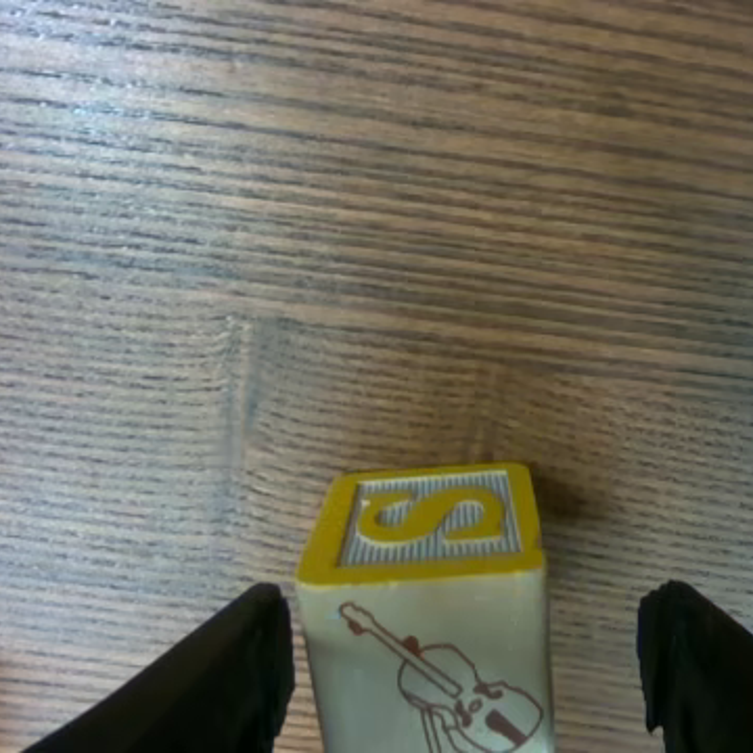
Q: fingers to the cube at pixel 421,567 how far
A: About 0.021 metres.
